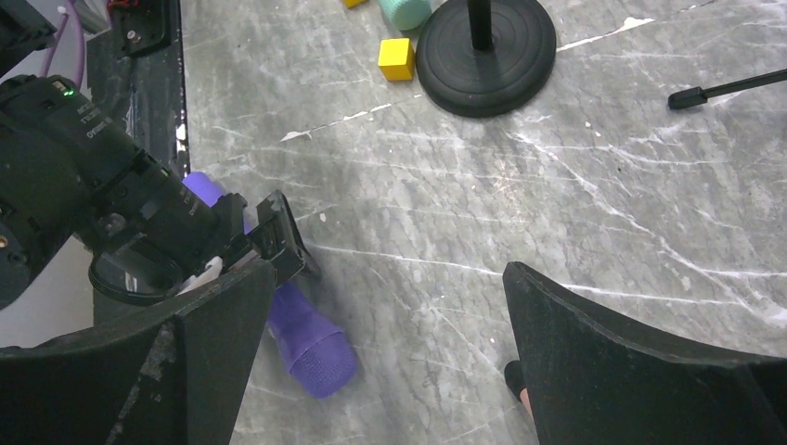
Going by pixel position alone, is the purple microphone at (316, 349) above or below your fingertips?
below
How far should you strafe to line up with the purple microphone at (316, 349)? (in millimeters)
54 to the left
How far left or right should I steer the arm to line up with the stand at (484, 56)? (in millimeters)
72 to the right
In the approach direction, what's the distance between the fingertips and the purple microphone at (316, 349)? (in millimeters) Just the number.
31
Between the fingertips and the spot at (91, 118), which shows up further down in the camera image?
the fingertips
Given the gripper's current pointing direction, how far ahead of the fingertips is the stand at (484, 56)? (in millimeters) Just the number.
228
